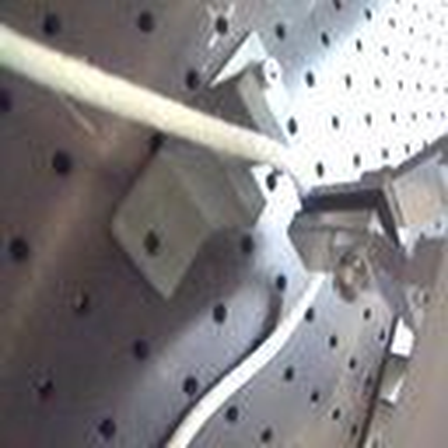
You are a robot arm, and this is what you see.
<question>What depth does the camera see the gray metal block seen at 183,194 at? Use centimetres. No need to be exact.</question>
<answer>13cm.</answer>
